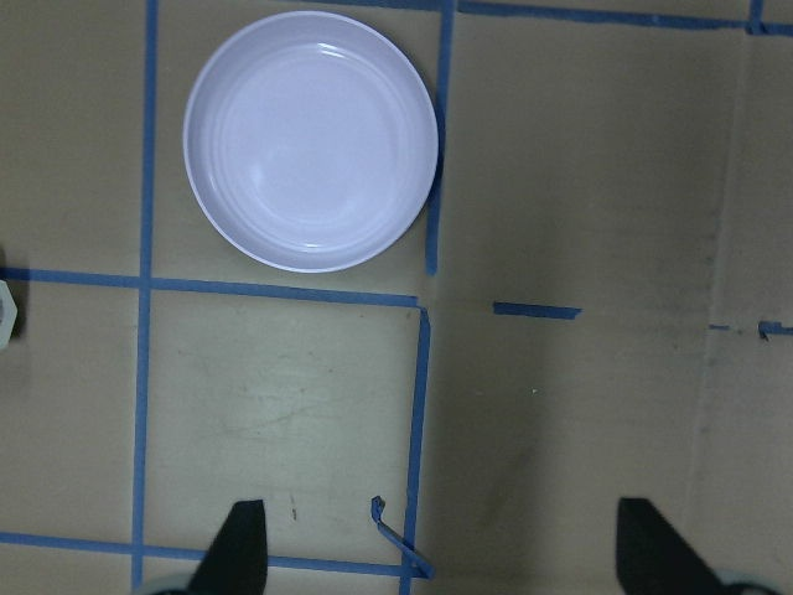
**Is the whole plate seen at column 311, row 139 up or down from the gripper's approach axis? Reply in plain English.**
For pointing at the whole plate seen at column 311, row 139, the required vertical shift in the end effector's frame is up.

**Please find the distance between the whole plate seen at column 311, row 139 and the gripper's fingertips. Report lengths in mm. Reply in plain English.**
Distance from the claw tips to the whole plate seen at column 311, row 139 is estimated at 369 millimetres.

